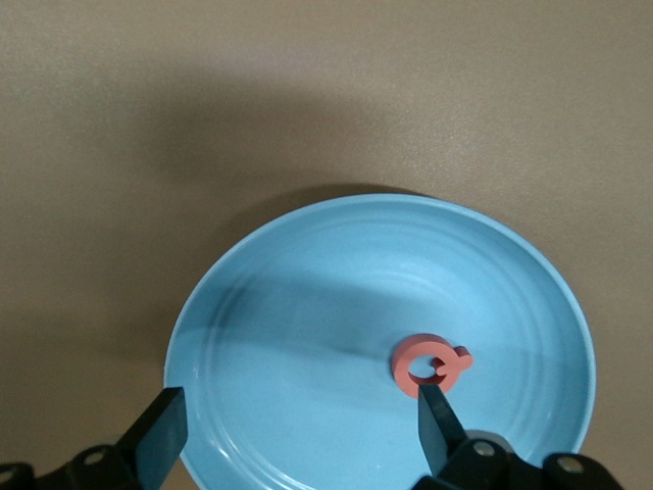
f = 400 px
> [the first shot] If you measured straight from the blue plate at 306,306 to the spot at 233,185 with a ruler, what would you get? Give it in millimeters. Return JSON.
{"value_mm": 66}
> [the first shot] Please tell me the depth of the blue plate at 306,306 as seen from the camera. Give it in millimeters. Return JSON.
{"value_mm": 190}
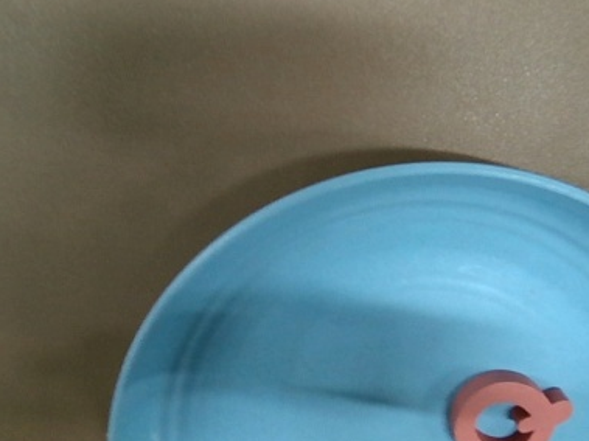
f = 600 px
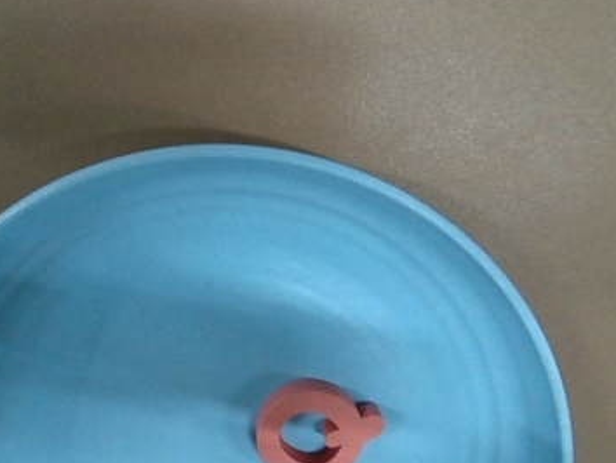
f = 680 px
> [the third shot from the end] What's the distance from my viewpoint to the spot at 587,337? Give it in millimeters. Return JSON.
{"value_mm": 168}
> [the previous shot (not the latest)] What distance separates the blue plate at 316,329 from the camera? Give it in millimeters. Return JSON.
{"value_mm": 190}
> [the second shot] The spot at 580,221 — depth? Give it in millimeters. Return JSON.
{"value_mm": 163}
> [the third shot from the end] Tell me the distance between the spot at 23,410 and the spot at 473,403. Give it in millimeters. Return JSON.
{"value_mm": 241}
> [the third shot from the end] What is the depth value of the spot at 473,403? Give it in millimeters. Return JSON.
{"value_mm": 201}
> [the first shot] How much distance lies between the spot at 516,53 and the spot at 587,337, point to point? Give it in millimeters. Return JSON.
{"value_mm": 125}
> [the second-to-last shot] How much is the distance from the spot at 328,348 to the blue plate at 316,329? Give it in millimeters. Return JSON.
{"value_mm": 8}
